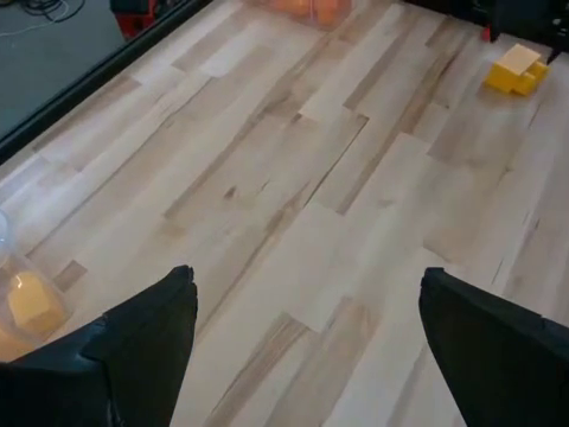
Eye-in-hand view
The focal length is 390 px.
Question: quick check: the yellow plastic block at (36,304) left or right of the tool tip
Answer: Left

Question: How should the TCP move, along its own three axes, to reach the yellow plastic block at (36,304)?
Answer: 9.2 inches left, 5.6 inches down, 8.3 inches forward

